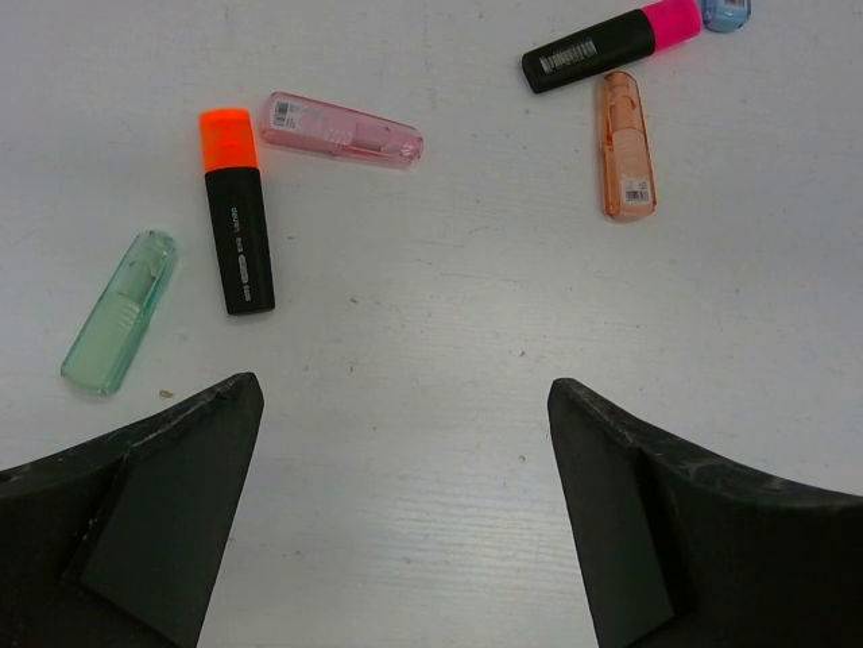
What's the minimum gripper opening that fits around the orange cap at pixel (225, 128)? Answer in centimeters. Use a full sentence. Answer: From the image, the width of the orange cap at pixel (225, 128) is estimated at 2.5 cm.
